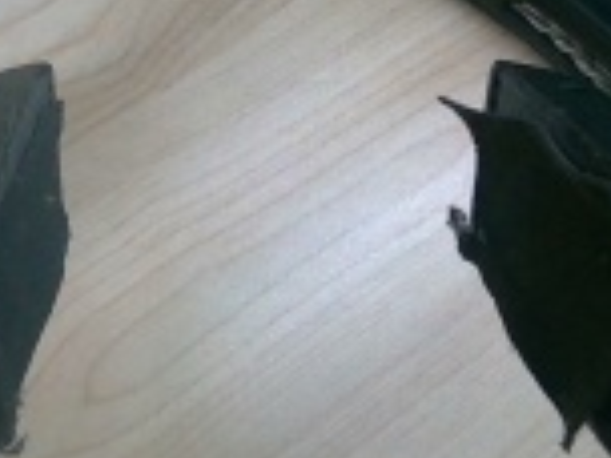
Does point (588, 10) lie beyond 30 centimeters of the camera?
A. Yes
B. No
B
